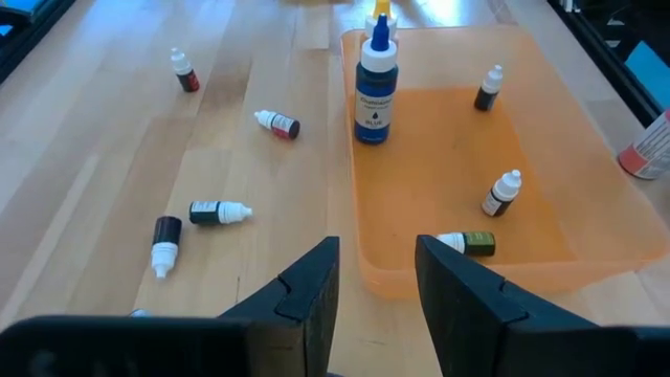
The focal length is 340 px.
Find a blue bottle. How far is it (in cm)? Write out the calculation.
Pixel: (378, 67)
Edges: (356, 76), (395, 82)
Apparent span = √((395 − 356)² + (82 − 76)²) = 39 px
Physical span ≈ 3.2 cm
Depth = focal length × physical span / apparent span = 340 × 3.2 / 39 = 27.9 cm
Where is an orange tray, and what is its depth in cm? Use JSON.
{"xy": [580, 230], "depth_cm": 27.0}
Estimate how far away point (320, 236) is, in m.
0.275
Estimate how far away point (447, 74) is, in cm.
37.8
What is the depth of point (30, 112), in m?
0.363
